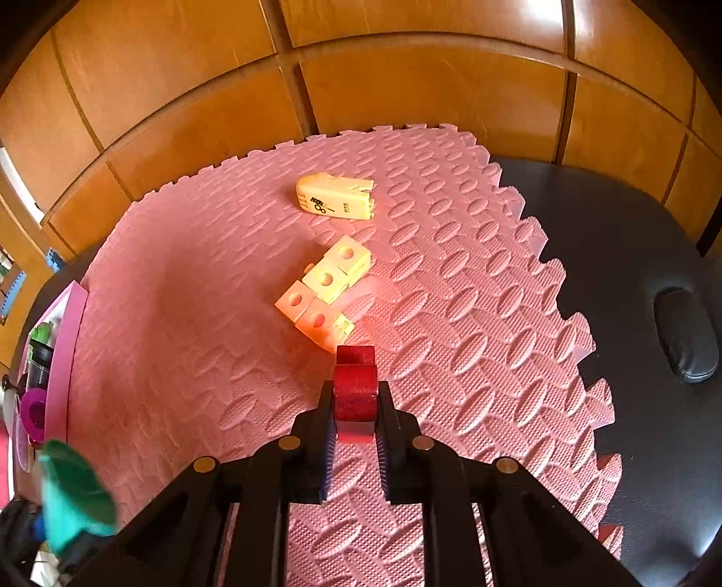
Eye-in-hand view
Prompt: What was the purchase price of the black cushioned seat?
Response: The price of the seat cannot be determined from the photo.

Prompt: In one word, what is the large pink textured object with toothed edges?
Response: Mat

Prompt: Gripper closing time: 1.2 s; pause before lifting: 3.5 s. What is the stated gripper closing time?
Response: It is 1.2 s.

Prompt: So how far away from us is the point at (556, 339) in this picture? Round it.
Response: 0.13 m.

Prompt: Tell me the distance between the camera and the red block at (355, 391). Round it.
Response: 0.10 m.

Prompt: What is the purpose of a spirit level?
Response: A spirit level is used to check whether a surface is horizontal or vertical.

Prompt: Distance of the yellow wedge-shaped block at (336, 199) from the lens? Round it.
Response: 0.19 m.

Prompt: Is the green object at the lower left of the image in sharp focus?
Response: No, the green object at the lower left appears blurred.

